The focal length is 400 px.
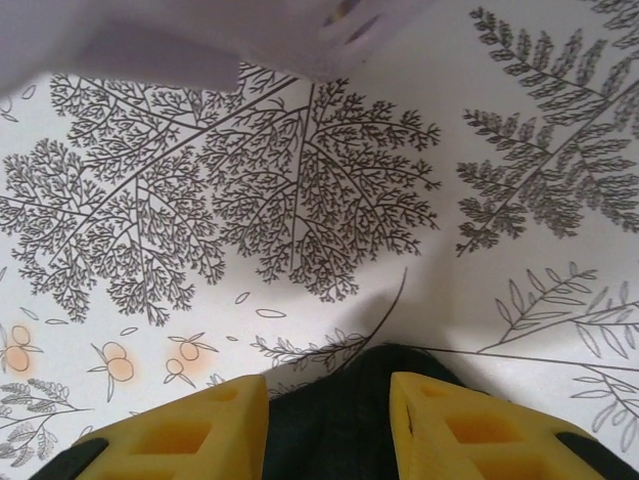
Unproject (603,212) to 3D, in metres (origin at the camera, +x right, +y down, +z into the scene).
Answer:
(0.064, -0.006, 0.088)

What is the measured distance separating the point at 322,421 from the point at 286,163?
0.069 metres

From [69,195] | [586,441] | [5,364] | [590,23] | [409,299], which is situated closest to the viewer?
[586,441]

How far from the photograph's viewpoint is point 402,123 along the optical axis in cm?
9.5

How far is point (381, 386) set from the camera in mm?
104

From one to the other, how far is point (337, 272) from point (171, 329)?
0.195 feet

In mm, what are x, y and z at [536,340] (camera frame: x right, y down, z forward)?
(54, 25, 98)

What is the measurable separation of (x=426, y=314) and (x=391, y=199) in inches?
1.25

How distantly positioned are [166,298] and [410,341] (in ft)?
0.248

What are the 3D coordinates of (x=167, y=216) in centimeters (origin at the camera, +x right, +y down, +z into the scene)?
(-4.5, -0.7, 11.9)

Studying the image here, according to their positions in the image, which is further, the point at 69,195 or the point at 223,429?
the point at 69,195

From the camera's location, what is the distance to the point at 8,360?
153 millimetres

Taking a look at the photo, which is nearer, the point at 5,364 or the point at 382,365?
the point at 382,365

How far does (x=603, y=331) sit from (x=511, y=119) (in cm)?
5.5

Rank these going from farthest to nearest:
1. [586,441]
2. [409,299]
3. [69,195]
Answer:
[69,195] > [409,299] > [586,441]

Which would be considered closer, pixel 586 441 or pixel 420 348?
pixel 586 441

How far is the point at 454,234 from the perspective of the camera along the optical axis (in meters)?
0.098

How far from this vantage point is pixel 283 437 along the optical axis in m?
0.105

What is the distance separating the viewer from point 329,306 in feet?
0.365

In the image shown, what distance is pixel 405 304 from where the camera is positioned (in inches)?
4.14

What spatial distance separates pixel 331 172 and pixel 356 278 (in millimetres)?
29

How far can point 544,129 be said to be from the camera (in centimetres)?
8.7

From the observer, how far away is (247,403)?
0.075 m
